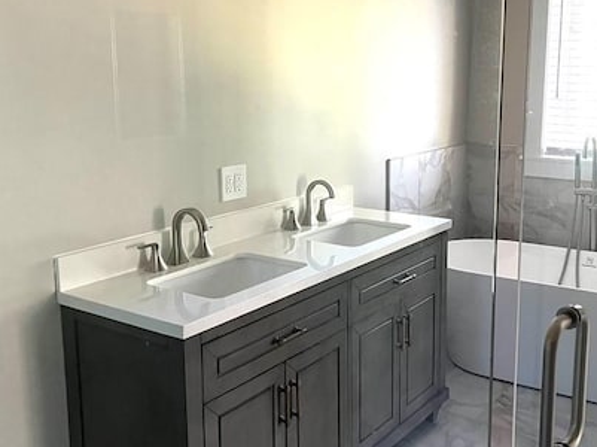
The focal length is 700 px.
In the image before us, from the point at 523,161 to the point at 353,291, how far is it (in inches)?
27.6

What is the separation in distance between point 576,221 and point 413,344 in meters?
0.88

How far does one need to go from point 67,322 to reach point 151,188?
50 cm

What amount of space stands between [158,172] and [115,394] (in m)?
0.72

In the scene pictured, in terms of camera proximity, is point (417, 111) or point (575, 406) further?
point (417, 111)

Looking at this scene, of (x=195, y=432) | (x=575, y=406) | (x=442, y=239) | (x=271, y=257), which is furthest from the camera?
(x=442, y=239)

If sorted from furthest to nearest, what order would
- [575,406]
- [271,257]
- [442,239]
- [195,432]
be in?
1. [442,239]
2. [271,257]
3. [195,432]
4. [575,406]

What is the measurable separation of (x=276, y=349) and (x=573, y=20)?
4.41 ft

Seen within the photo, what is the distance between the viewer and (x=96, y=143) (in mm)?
2068

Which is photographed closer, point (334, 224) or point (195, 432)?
point (195, 432)

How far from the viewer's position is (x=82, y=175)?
204cm

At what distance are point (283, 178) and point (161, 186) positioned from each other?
63cm

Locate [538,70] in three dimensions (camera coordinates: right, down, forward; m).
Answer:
(0.76, -0.49, 2.17)

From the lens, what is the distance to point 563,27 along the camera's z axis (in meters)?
2.09

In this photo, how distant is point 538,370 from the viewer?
1.73m

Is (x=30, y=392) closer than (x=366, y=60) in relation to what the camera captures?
Yes

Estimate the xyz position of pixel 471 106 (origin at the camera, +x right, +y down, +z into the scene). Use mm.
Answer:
(827, -559, 3288)

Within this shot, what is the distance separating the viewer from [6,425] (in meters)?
1.96

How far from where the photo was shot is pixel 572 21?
2.09m

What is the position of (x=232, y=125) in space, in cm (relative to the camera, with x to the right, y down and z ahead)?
(-24, -36, 255)

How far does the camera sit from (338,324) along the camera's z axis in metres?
2.31

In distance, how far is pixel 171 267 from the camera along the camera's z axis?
7.54 ft

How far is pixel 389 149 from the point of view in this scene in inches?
129
